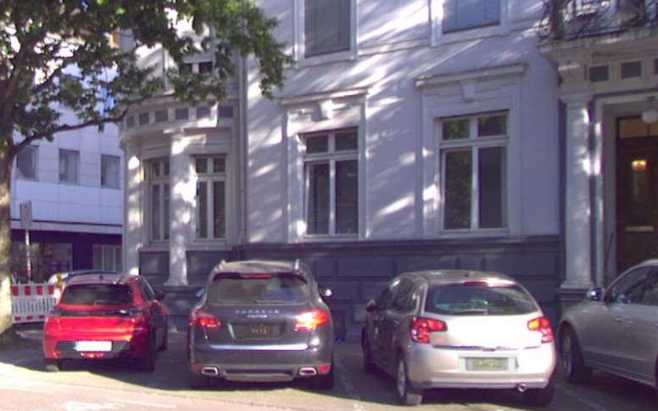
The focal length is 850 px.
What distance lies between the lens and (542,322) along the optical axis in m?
10.1

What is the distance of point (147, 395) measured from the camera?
1151 centimetres

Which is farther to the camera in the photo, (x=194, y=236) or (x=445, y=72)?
(x=194, y=236)

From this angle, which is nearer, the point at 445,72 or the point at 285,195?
the point at 445,72

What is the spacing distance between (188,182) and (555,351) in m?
11.2

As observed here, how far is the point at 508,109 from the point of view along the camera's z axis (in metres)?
16.2

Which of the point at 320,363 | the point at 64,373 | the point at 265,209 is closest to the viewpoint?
the point at 320,363

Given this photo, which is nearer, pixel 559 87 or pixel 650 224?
pixel 559 87

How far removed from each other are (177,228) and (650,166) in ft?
30.9

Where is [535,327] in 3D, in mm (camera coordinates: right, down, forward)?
(2192, 1316, 9972)

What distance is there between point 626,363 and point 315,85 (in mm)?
9117

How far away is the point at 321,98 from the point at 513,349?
9.01 metres

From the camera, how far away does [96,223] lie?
36.9 metres

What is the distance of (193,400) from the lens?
11.1m

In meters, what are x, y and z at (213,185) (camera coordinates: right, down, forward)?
(-2.66, -0.47, 19.63)

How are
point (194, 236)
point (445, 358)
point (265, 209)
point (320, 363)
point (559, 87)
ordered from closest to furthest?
point (445, 358), point (320, 363), point (559, 87), point (265, 209), point (194, 236)

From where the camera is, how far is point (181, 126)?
19260 mm

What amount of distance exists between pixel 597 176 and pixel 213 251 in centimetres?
823

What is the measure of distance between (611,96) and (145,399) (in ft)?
30.0

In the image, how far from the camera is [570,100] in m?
15.4

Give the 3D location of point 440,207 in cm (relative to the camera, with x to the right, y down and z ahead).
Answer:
(199, 6, 1675)

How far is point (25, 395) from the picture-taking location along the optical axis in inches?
448

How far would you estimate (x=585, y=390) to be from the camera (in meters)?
11.8
